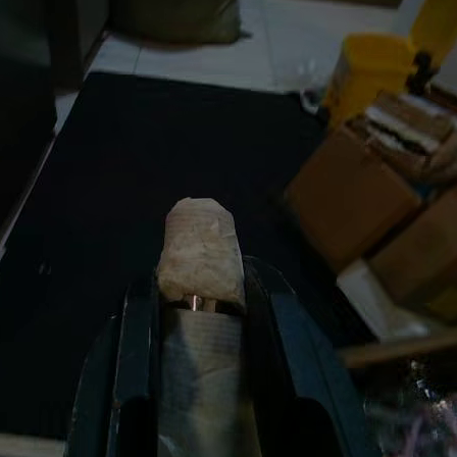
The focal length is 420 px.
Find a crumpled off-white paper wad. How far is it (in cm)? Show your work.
Position in the image: (196, 251)
Opposite edges: (163, 247), (239, 252)
Span in the image = √((239 - 163)² + (252 - 247)²) = 76 px
Actual span ≈ 1.9 cm
Depth = focal length · actual span / span in the image = 420 · 1.9 / 76 = 10.5 cm
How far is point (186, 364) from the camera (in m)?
0.084
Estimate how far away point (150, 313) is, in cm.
8.3
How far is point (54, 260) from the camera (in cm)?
96.4
